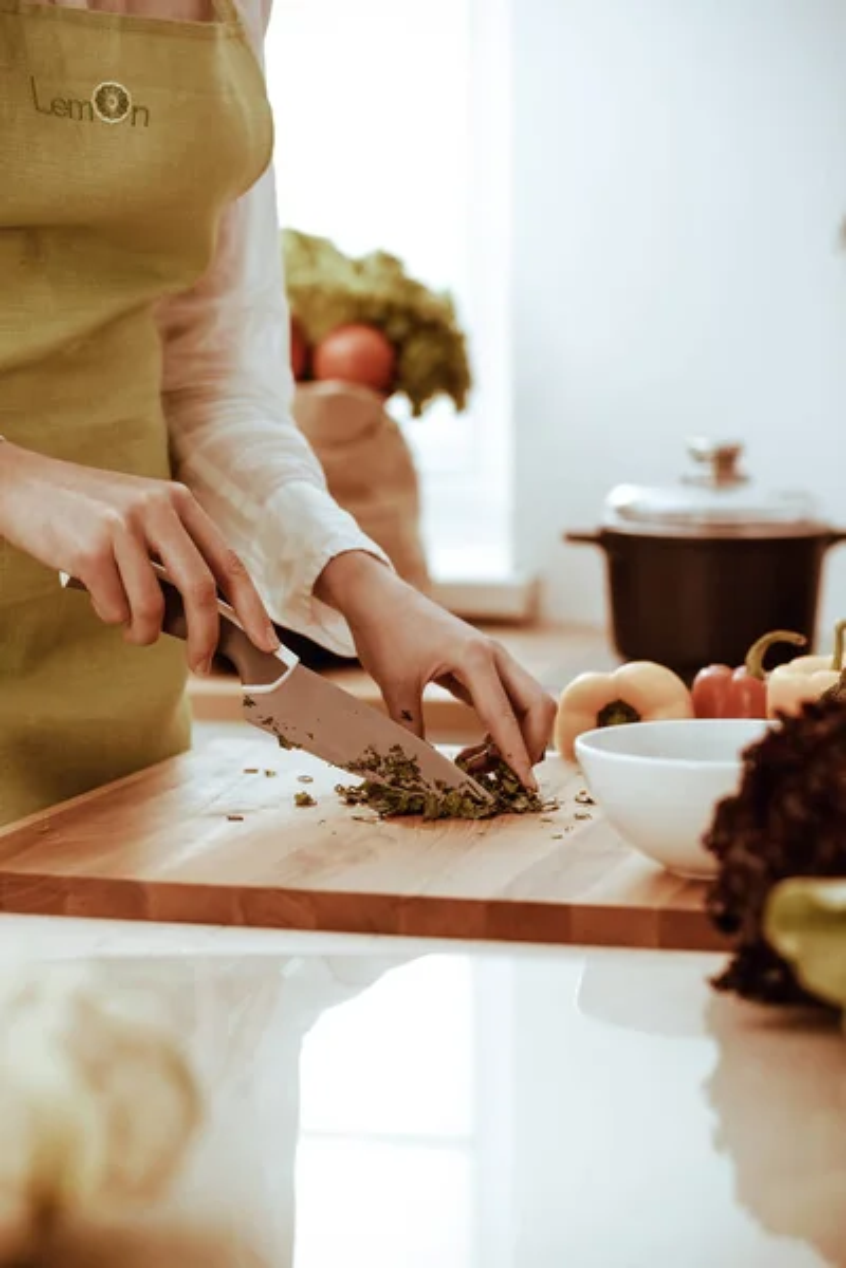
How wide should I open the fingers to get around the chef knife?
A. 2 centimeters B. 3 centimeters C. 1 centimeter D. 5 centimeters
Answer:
D
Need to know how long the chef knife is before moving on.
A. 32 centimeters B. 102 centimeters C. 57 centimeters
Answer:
A
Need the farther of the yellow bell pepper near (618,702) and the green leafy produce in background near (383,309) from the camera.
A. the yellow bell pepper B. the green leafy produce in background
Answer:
B
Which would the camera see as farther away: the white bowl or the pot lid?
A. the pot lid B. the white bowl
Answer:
A
